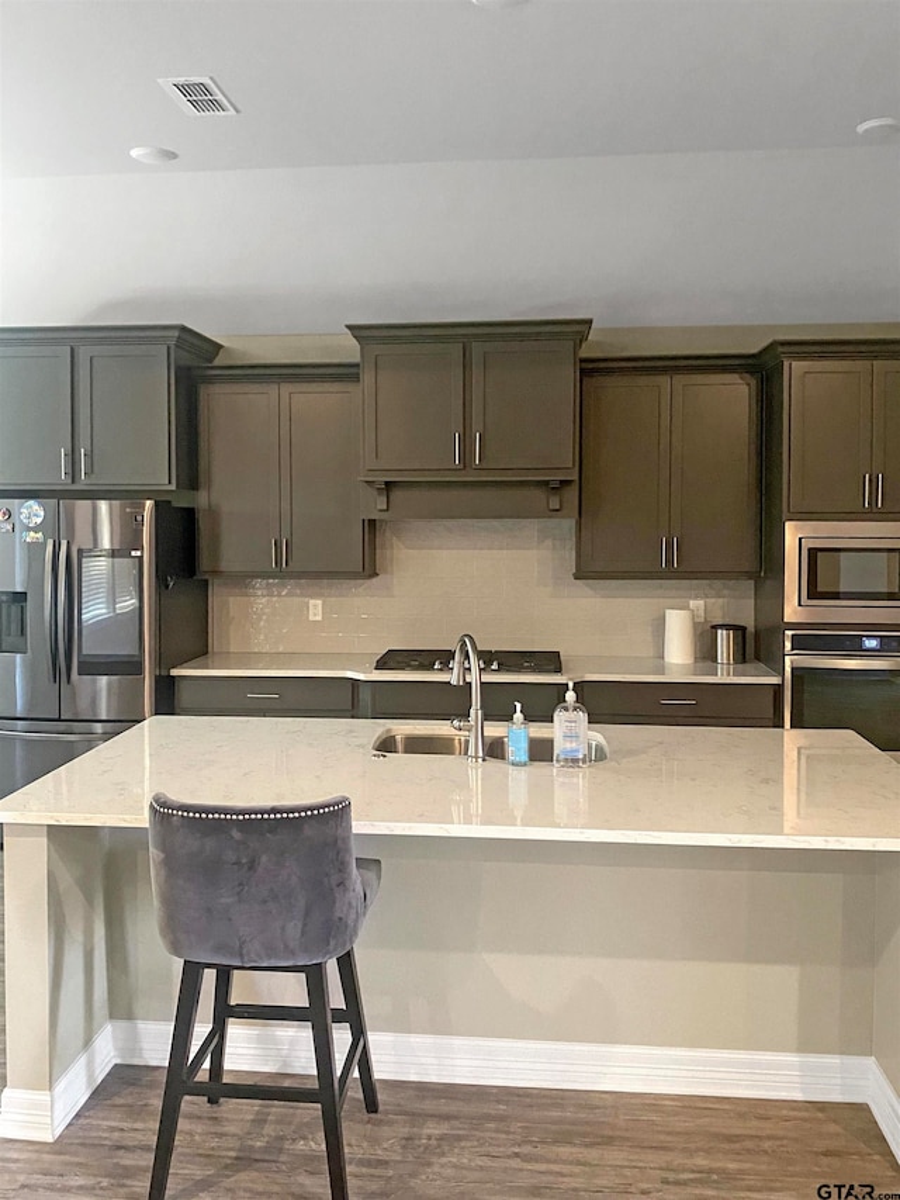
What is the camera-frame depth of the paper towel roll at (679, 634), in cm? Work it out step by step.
Edge pixels: (679, 609), (679, 666)
Real size across the line of sight ≈ 25.8 cm
Size in the image = 666 − 609 = 57 px
Focal length ≈ 1030 px
Distance from the camera = focal length × real size / size in the image = 1030 × 25.8 / 57 = 466.2 cm
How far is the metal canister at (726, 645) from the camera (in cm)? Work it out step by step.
Edge pixels: (728, 623), (728, 667)
Real size across the line of sight ≈ 19.4 cm
Size in the image = 667 − 623 = 44 px
Distance from the camera = focal length × real size / size in the image = 1030 × 19.4 / 44 = 454.1 cm
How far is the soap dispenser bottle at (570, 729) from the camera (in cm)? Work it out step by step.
Edge pixels: (570, 682), (570, 766)
Real size across the line of sight ≈ 21.5 cm
Size in the image = 766 − 682 = 84 px
Distance from the camera = focal length × real size / size in the image = 1030 × 21.5 / 84 = 263.6 cm
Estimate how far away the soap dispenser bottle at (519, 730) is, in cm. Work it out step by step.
Edge pixels: (517, 702), (517, 766)
Real size across the line of sight ≈ 16.6 cm
Size in the image = 766 − 702 = 64 px
Distance from the camera = focal length × real size / size in the image = 1030 × 16.6 / 64 = 267.2 cm
